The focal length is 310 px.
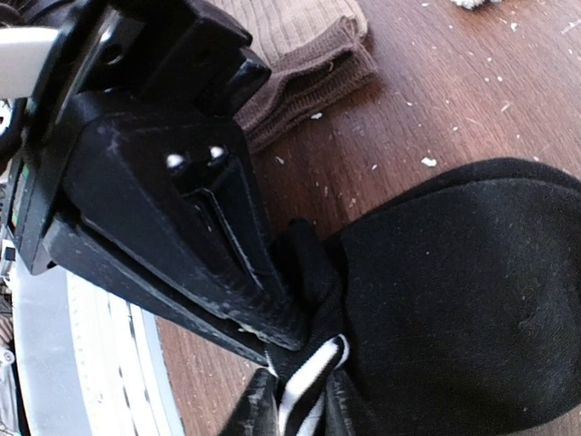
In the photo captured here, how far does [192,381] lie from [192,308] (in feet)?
0.27

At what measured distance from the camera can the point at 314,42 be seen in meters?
0.12

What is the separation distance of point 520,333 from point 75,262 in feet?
0.40

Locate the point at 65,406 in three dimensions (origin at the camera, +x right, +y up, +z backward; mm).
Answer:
(-237, -197, -214)

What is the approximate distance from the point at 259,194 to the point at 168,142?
4.0 centimetres

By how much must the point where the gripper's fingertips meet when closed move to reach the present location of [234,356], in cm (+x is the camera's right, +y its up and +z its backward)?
(-2.7, -0.6, -2.9)

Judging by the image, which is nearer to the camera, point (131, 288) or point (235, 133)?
point (131, 288)

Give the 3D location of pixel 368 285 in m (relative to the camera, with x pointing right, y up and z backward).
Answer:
(0.023, -0.022, -0.093)

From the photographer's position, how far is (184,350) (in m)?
0.14

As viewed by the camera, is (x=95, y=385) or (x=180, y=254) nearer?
(x=180, y=254)

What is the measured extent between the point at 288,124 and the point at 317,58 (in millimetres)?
30

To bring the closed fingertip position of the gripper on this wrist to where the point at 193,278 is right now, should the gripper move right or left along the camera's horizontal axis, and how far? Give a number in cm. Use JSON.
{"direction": "left", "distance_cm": 2.5}

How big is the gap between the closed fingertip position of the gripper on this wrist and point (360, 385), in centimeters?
2.0

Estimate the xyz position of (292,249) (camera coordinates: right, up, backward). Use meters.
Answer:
(-0.001, -0.011, -0.098)

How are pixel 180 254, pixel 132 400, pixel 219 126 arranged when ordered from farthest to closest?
pixel 132 400
pixel 219 126
pixel 180 254

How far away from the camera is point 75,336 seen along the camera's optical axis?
0.21 m

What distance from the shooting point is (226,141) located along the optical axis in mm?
94

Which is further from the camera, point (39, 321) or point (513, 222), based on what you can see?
point (39, 321)

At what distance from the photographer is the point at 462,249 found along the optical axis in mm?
79

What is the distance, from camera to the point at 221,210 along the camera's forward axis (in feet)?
0.33

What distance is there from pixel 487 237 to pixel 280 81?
9.2 centimetres

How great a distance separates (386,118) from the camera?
4.15 inches

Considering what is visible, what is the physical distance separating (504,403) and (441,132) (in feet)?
0.29

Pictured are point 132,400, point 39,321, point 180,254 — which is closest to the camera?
point 180,254

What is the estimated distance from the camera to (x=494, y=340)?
0.07m

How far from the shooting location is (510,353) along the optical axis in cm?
6.4

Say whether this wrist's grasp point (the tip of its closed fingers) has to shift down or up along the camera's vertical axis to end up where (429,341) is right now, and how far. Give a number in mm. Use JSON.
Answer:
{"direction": "up", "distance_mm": 18}
